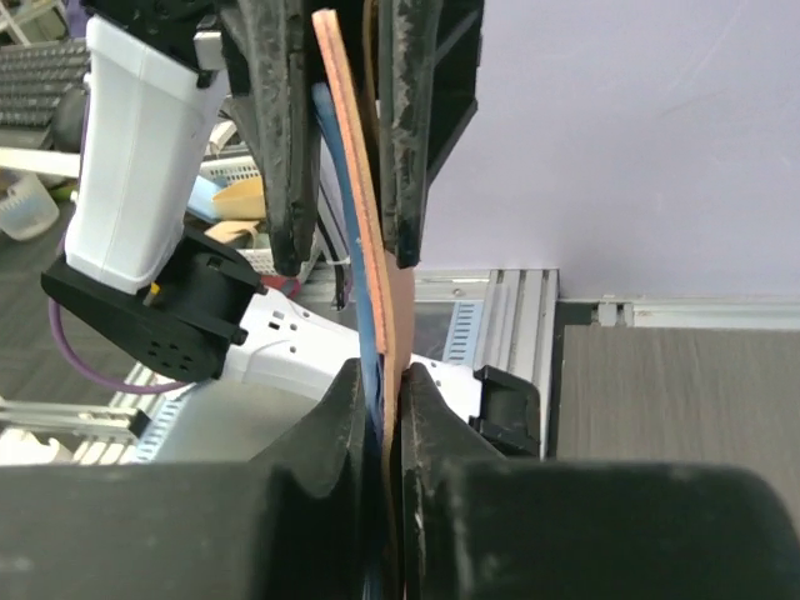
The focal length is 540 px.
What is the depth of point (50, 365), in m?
2.184
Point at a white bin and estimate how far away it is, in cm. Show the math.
Location: (24, 215)
Opposite edges: (7, 191), (31, 236)
Size in pixels = √((31 - 7)² + (236 - 191)²) = 51 px
Actual size ≈ 26.8 cm
Distance from the camera = focal length × actual size / size in pixels = 540 × 26.8 / 51 = 283.8 cm
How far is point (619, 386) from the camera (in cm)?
57.7
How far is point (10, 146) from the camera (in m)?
0.519
